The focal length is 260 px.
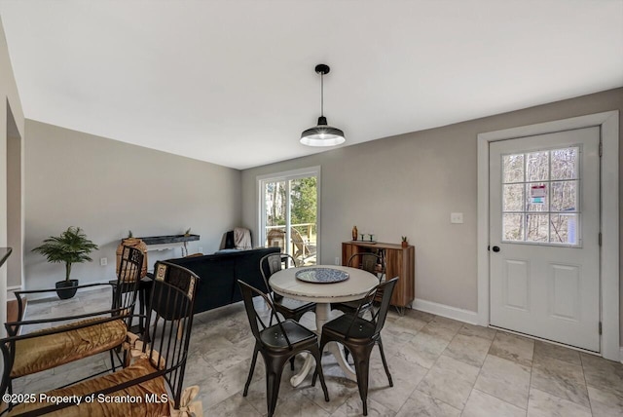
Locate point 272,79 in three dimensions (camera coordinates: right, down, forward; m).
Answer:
(-0.36, -1.18, 2.34)

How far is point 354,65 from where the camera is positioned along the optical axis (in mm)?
2061

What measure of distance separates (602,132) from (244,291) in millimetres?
3261

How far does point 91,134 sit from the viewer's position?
4.34m

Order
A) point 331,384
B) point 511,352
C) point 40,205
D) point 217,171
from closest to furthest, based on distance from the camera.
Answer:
point 331,384 < point 511,352 < point 40,205 < point 217,171

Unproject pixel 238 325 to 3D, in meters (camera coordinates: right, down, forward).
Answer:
(-0.83, 1.33, 2.90)

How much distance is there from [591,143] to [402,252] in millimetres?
1984

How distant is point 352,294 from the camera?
5.98ft

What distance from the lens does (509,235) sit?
2721mm

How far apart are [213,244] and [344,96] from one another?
463 cm

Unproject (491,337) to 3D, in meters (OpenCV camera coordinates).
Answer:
(1.83, 1.32, 2.61)

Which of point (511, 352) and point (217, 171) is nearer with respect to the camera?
point (511, 352)

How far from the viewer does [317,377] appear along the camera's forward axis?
2.01m

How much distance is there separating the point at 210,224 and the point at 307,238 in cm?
240

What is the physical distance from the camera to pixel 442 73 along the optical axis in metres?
2.09

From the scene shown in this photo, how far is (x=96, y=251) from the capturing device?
4.41 metres

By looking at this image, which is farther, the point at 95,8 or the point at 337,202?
the point at 337,202

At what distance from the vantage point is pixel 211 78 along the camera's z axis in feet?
7.82

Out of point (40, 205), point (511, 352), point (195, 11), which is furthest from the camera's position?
point (40, 205)

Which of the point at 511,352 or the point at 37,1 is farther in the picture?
the point at 511,352

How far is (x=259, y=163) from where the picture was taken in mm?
5480

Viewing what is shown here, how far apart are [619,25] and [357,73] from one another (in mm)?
1593

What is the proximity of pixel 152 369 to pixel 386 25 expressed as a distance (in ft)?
7.84
